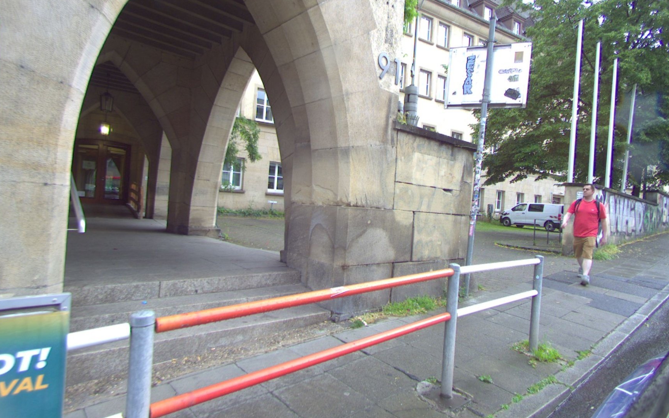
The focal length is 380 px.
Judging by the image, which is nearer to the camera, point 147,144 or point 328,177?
point 328,177

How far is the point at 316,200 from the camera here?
4423 mm

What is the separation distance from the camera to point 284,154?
5284 mm

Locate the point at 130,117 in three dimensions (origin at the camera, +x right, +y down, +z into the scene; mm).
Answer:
(-6080, -2637, 11167)

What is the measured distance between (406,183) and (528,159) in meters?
16.6

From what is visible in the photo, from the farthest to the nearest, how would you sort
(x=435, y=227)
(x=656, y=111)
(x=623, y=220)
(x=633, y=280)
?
(x=656, y=111)
(x=623, y=220)
(x=633, y=280)
(x=435, y=227)

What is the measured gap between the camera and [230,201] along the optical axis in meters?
20.4

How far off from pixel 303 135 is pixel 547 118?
16342 mm

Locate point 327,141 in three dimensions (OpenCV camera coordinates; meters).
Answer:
(-0.08, -0.72, 4.21)

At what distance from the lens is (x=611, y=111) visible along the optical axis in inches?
607

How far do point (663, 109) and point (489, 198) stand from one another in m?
15.9

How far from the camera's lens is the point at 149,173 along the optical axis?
11.5m

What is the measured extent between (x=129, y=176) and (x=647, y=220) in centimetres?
2038

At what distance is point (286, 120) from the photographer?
5289mm

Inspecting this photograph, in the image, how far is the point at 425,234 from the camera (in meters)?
5.08

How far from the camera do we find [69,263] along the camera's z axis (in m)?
3.78

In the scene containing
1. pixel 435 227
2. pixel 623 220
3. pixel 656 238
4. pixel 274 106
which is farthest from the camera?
pixel 656 238

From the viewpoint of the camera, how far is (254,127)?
839 centimetres

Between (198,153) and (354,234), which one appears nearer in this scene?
(354,234)

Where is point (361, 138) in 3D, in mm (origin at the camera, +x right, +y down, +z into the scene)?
(287, -737, 4171)

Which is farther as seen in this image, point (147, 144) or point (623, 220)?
point (623, 220)

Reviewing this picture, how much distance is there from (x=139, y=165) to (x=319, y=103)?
13572 mm

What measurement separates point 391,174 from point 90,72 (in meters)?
3.11
